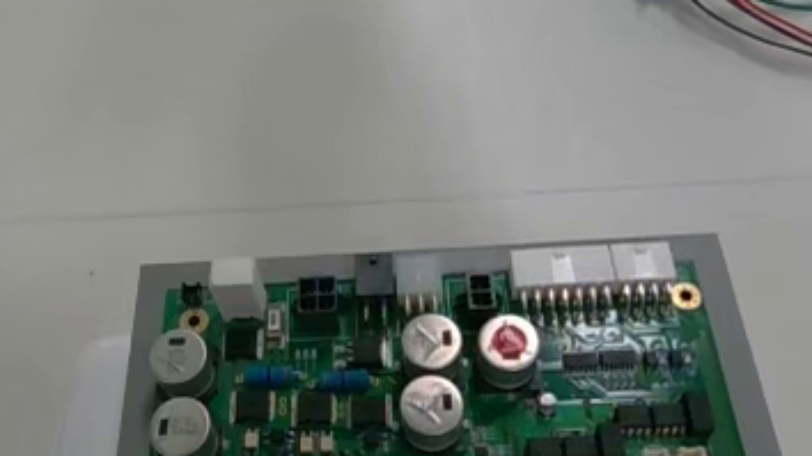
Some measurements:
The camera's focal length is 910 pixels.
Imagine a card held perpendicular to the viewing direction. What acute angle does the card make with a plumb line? 55 degrees
